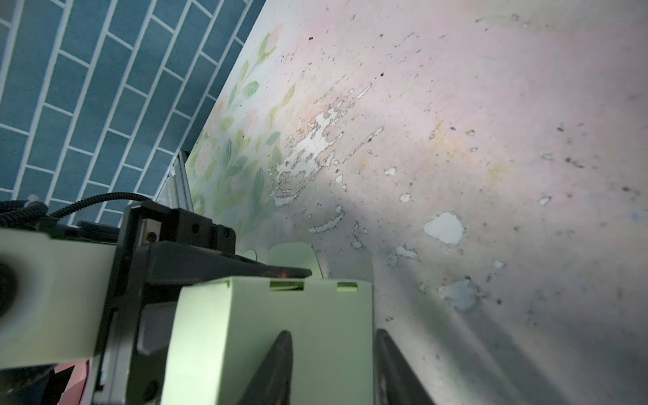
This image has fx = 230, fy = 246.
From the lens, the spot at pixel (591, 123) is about 108 mm away.
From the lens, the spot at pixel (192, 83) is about 480 mm away.
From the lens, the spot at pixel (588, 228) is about 101 mm away.
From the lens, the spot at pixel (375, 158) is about 181 mm away.
